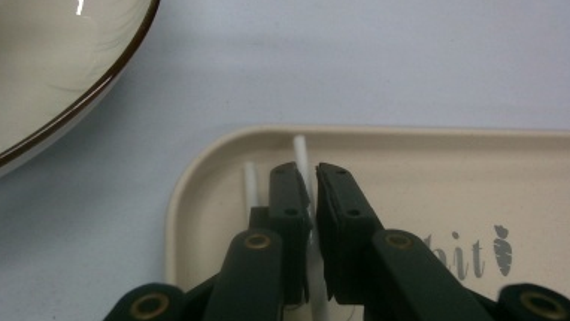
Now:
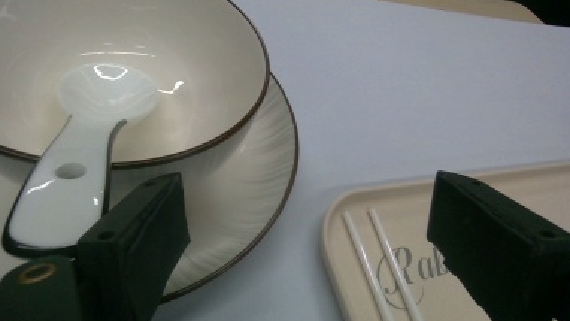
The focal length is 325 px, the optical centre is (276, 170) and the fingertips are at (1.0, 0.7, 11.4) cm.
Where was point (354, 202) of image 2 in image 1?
[268, 150]
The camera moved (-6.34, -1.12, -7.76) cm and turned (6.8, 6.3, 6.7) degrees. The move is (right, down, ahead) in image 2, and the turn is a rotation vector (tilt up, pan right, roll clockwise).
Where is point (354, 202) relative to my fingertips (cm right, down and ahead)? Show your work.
Same point in image 1: (268, 150)
Lens distortion: small
With the camera's turn undone = (268, 150) rotated by (-6.8, -6.3, -6.7) degrees = (232, 192)
Disparity in x = 232 - 354 = -122 px
Pixels from centre = 232 - 276 = -44 px
Depth = (focal length × move right - pixels from centre × move ahead) / disparity = (325 × (-6.34) - (-44) × (-7.76)) / (-122) = (-2060.5 - 341.44) / (-122) = -2401.94 / (-122) = 19.7 cm
Right of the camera = (x - centre x) × depth / focal length = (354 - 276) × 19.7 / 325 = 4.7 cm
Down from the camera = (y - centre y) × depth / focal length = (202 - 170) × 19.7 / 325 = 1.9 cm
Offset = (right, down, depth) - fingertips = (4.7, 1.9, 19.7) - (1.0, 0.7, 11.4) = (3.7, 1.2, 8.3) cm
Is that point where the fingertips would close? no
